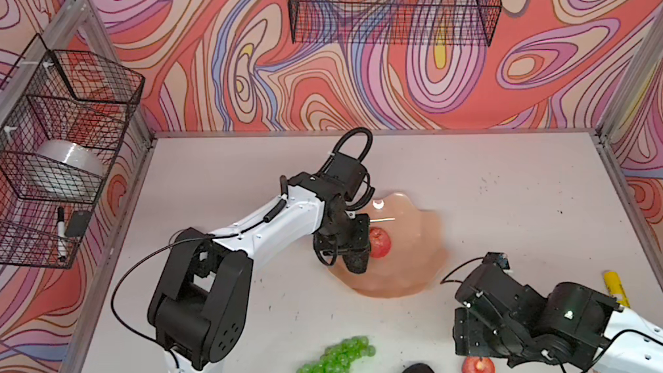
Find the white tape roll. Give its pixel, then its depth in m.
(59, 169), 0.710 m
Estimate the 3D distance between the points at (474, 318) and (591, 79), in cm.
78.1
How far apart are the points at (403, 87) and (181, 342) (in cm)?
83.1
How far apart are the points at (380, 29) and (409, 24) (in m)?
0.067
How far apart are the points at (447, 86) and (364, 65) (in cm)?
21.3
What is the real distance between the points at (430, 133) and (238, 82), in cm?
50.8
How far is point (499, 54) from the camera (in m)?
1.120
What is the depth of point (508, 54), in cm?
112.2
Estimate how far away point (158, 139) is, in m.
1.245
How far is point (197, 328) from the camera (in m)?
0.512
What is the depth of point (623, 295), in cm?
93.4
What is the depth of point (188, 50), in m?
1.087
